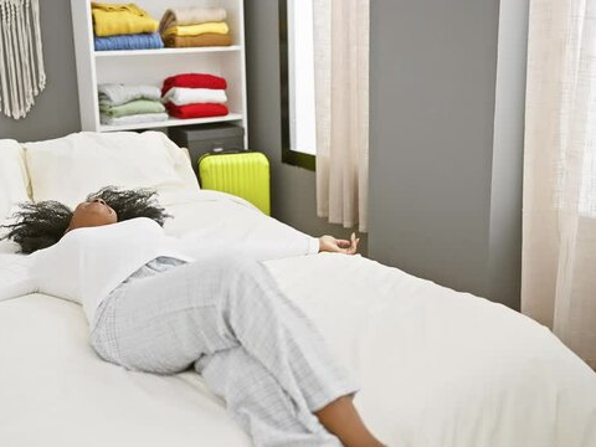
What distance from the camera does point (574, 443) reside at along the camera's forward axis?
143 centimetres

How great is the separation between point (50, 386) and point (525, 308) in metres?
1.55

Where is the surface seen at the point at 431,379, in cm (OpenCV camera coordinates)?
(25, 29, 134)

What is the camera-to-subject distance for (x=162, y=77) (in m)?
3.58

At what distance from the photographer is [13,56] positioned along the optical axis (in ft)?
10.2

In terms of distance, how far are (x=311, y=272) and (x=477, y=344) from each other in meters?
0.57

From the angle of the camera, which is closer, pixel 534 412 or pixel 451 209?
pixel 534 412

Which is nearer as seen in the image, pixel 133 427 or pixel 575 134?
pixel 133 427

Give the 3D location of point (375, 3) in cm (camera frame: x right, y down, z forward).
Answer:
(29, -81, 266)

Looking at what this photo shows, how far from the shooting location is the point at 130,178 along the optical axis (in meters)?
2.90

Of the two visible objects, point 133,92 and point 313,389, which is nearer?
point 313,389

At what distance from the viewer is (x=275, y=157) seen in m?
3.68

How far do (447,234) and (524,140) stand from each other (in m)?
0.41

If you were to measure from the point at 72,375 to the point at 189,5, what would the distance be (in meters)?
2.61

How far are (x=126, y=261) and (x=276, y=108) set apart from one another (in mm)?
2073

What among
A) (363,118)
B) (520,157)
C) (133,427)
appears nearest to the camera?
(133,427)

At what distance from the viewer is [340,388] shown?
1222 millimetres

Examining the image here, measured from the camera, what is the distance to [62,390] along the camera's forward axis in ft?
4.39

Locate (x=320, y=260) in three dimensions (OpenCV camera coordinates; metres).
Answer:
(0.06, 0.10, 2.01)

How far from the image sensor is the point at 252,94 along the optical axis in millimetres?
3762

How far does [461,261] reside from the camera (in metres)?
2.47

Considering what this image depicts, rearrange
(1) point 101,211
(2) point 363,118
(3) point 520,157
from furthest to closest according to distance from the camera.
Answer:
(2) point 363,118 → (3) point 520,157 → (1) point 101,211

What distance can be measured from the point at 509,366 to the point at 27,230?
150cm
